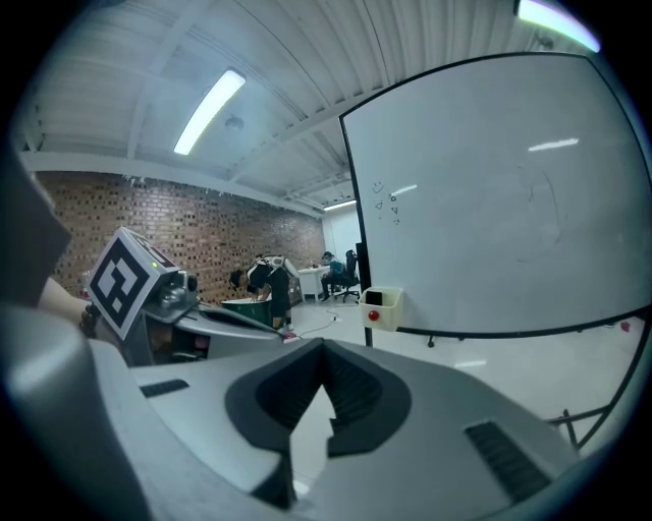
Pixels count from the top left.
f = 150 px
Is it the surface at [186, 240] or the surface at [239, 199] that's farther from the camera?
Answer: The surface at [239, 199]
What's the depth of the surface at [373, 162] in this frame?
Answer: 48cm
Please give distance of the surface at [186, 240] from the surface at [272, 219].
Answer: 180cm
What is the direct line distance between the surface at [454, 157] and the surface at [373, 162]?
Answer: 26cm
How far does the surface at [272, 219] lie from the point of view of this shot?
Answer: 320cm
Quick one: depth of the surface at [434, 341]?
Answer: 139cm
